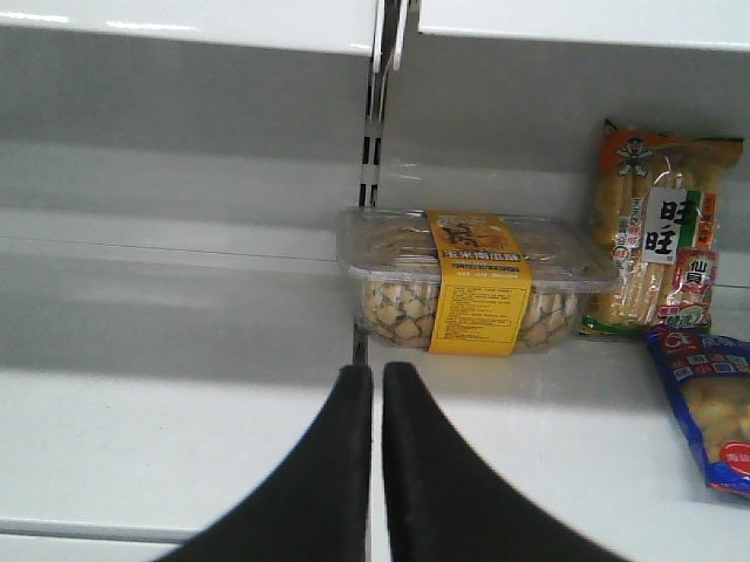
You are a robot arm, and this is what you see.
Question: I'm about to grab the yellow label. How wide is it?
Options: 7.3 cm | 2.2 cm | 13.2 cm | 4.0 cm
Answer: 7.3 cm

